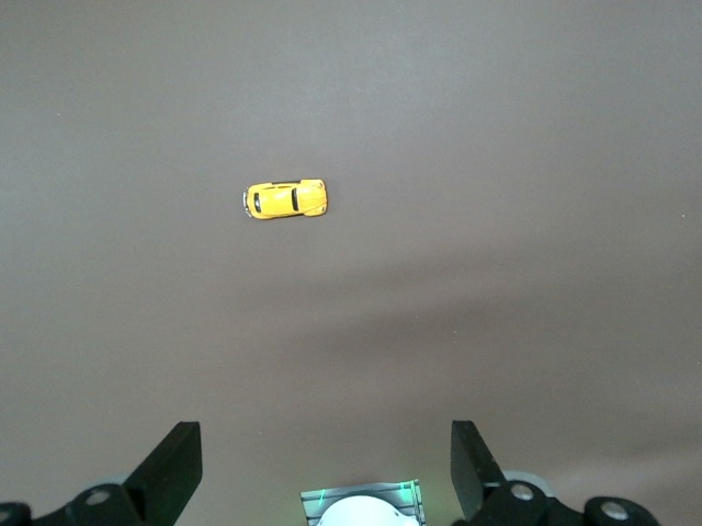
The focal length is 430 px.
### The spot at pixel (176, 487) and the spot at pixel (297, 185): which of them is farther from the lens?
spot at pixel (297, 185)

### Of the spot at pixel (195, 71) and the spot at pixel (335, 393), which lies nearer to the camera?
spot at pixel (195, 71)

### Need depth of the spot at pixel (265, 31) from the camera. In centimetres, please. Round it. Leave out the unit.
53

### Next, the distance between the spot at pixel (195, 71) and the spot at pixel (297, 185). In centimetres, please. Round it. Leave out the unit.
20

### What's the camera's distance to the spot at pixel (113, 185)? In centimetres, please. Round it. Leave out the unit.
58

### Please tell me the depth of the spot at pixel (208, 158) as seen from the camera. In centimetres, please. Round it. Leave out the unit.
57

